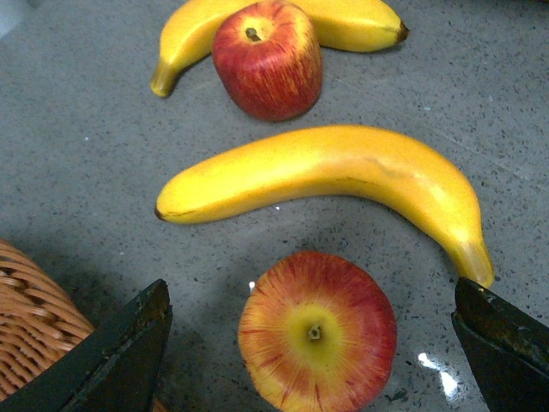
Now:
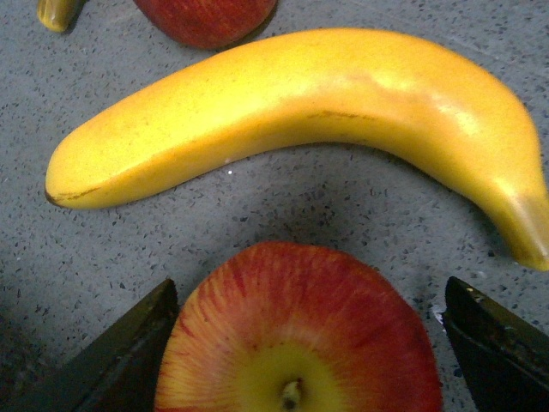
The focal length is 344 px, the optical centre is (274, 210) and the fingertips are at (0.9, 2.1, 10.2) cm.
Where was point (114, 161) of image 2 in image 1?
[209, 194]
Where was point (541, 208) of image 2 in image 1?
[477, 251]
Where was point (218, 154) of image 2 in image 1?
[273, 196]
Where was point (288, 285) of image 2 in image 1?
[318, 273]
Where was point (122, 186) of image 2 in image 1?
[210, 211]
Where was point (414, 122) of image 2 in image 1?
[403, 189]
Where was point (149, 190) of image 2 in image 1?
[224, 215]
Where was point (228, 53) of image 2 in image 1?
[290, 135]
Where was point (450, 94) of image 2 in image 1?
[426, 175]
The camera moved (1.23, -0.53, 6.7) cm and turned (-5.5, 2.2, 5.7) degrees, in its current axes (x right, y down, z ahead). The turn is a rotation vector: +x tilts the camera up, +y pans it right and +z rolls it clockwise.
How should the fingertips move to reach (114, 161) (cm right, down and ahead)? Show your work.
Same point in image 1: (209, 194)
Lens distortion: small
Without the rotation = (209, 194) rotated by (5.5, -2.2, -5.7) degrees = (192, 168)
Shift in x = 192 − 114 = 78 px
Pixels from centre = 192 − 274 = -82 px
Depth = (focal length × move right − pixels from centre × move ahead) / shift = (344 × 1.23 − (-82) × 6.7) / 78 = (423.12 − (-549.4)) / 78 = 972.52 / 78 = 12.5 cm
Right of the camera = (x − centre x) × depth / focal length = (114 − 274) × 12.5 / 344 = -5.8 cm
Down from the camera = (y − centre y) × depth / focal length = (161 − 210) × 12.5 / 344 = -1.8 cm
Offset = (right, down, depth) − fingertips = (-5.8, -1.8, 12.5) − (0.9, 2.1, 10.2) = (-6.7, -3.9, 2.3) cm
Would the fingertips close on that exact spot? no
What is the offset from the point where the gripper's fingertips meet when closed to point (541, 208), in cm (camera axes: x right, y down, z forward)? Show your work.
Same point in image 1: (477, 251)
Lens distortion: small
Without the rotation = (477, 251) rotated by (5.5, -2.2, -5.7) degrees = (460, 198)
Shift in x = 460 − 541 = -81 px
Pixels from centre = 460 − 274 = 186 px
Depth = (focal length × move right − pixels from centre × move ahead) / shift = (344 × 1.23 − 186 × 6.7) / (-81) = (423.12 − 1246.2) / (-81) = -823.08 / (-81) = 10.2 cm
Right of the camera ≈ 8.1 cm
Down from the camera ≈ -0.1 cm
Offset = (right, down, depth) − fingertips = (8.1, -0.1, 10.2) − (0.9, 2.1, 10.2) = (7.2, -2.2, 0.0) cm
Would the fingertips close on that exact spot? no
